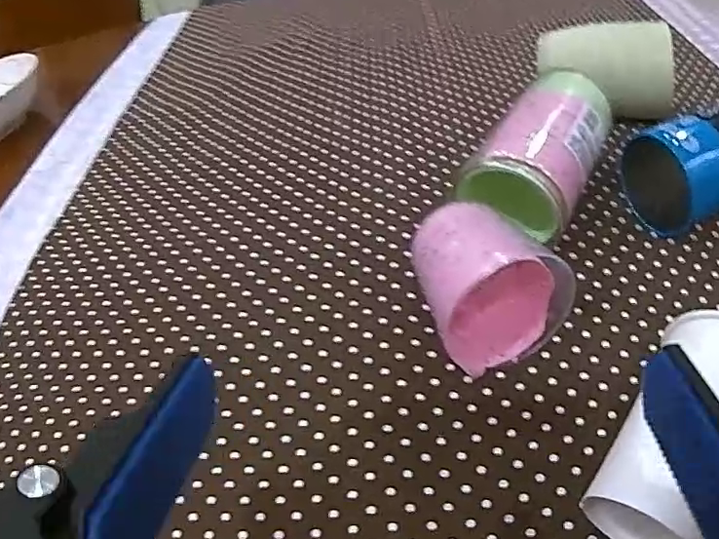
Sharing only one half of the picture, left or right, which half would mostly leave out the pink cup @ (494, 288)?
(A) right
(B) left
B
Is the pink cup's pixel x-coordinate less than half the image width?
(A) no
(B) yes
A
